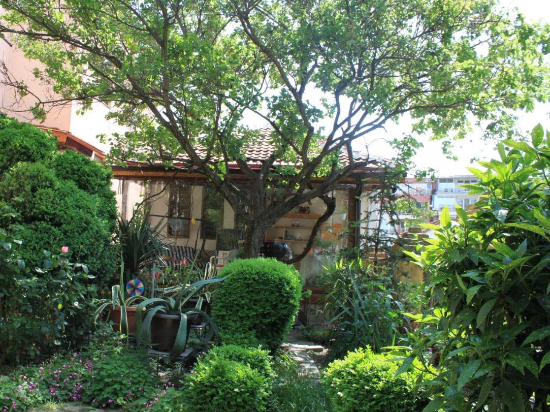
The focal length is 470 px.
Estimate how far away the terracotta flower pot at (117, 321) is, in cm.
505.5
